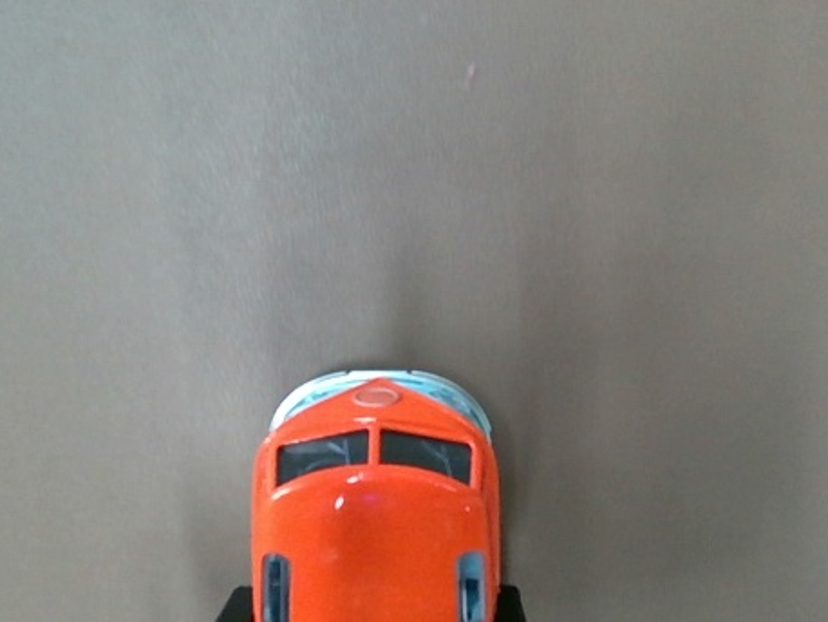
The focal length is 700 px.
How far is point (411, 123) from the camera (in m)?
0.16
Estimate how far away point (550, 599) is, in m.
0.17
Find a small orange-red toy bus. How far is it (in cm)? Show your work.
Pixel: (378, 485)
Edge pixels: (254, 576), (499, 576)
Apparent span = 499 − 254 = 245 px
Physical span ≈ 4.3 cm
Depth = focal length × physical span / apparent span = 700 × 4.3 / 245 = 12.3 cm
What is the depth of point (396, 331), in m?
0.17
